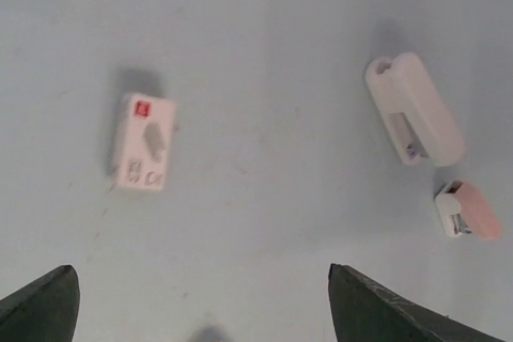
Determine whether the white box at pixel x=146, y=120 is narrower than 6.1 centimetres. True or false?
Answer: true
